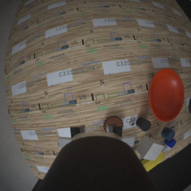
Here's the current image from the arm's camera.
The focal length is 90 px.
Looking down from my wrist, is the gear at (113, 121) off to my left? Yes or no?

no

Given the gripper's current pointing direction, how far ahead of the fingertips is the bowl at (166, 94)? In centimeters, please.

~10.7 centimeters

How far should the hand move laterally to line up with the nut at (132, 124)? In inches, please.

4.5 inches to the right

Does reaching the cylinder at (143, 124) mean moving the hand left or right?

right

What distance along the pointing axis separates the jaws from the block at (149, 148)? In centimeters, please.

~5.2 centimeters

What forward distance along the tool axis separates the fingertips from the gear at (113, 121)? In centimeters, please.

~9.3 centimeters

